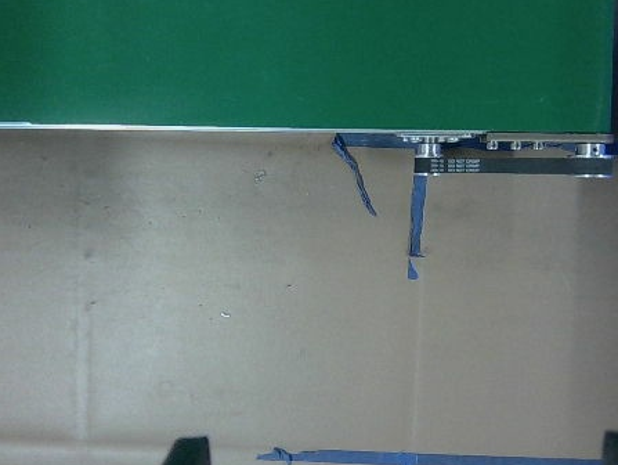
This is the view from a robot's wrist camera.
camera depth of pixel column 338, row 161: 0.47 m
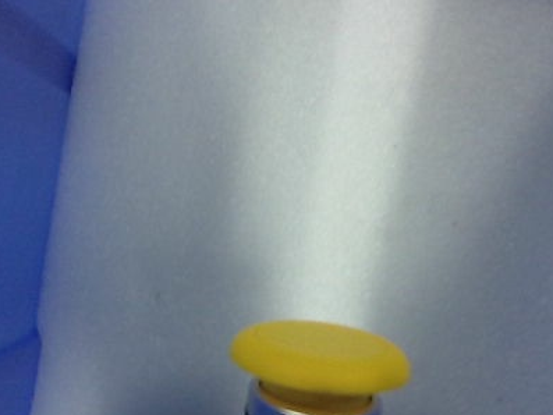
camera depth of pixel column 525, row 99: 0.19 m
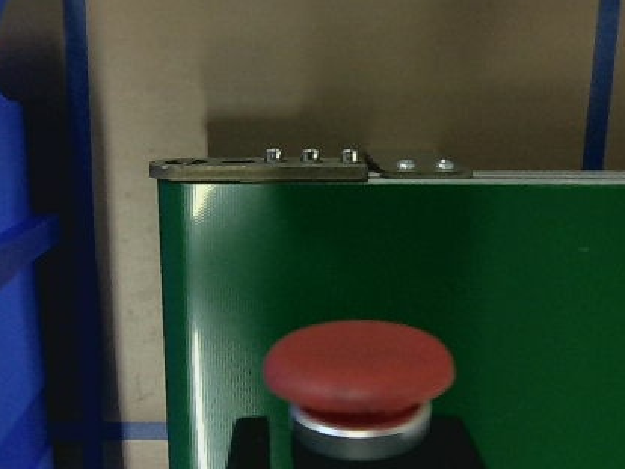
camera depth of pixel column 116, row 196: 0.33 m
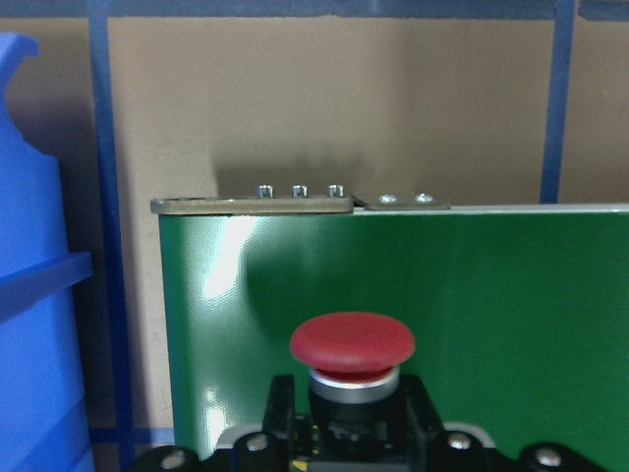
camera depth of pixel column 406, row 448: 0.14 m
